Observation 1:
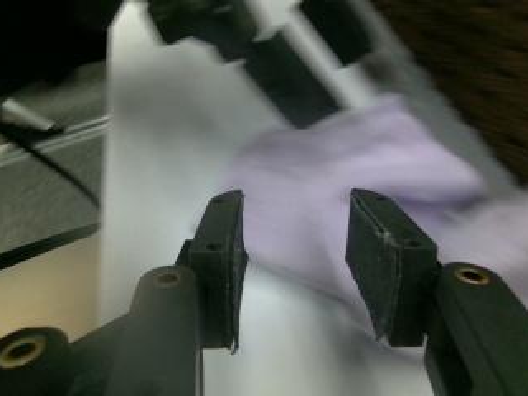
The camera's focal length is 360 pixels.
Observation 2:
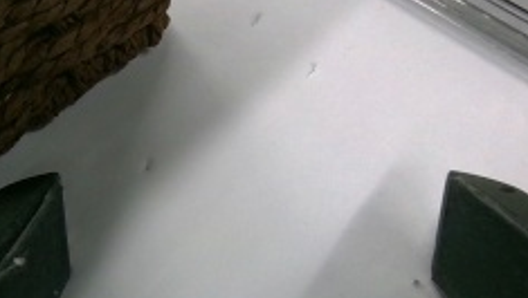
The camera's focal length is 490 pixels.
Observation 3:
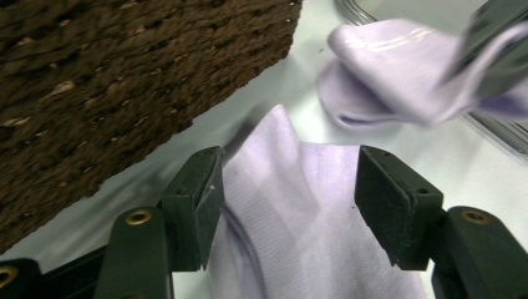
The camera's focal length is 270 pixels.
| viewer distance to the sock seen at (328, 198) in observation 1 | 15.9 cm |
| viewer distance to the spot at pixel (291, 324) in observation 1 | 13.4 cm |
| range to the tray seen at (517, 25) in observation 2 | 14.2 cm |
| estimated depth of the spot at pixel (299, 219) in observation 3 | 10.6 cm |
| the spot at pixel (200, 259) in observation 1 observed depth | 7.0 cm |
